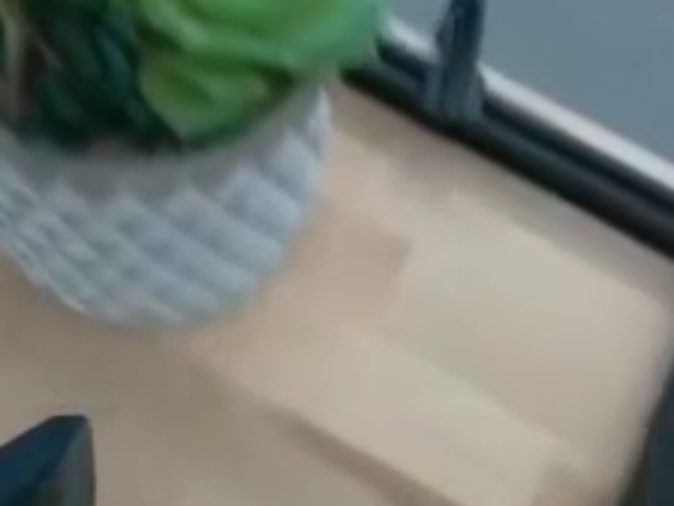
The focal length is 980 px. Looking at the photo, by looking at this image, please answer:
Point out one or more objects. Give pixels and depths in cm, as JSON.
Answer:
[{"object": "potted plant", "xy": [136, 40], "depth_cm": 25.5}]

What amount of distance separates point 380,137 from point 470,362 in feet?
0.35

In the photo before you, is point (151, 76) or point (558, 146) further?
point (558, 146)

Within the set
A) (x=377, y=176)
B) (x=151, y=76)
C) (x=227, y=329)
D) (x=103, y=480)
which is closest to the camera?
(x=151, y=76)

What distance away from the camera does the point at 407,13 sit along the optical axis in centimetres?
154.6

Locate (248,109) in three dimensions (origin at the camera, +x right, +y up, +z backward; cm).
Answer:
(-2.4, 3.9, -26.8)

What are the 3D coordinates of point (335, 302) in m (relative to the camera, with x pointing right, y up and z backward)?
(-0.001, -0.020, -0.394)

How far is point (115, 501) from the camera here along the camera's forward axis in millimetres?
350

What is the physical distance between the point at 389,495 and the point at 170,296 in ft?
0.36

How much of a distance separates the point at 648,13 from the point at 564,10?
0.15 m

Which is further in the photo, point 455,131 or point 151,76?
point 455,131

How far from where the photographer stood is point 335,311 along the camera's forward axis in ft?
1.29

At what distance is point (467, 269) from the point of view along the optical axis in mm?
410

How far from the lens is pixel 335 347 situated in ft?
1.27

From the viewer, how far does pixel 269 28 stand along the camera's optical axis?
26.2cm

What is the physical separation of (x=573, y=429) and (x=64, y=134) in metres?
0.23

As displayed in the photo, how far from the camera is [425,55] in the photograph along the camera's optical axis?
1.435 feet

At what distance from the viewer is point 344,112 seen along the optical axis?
0.43m
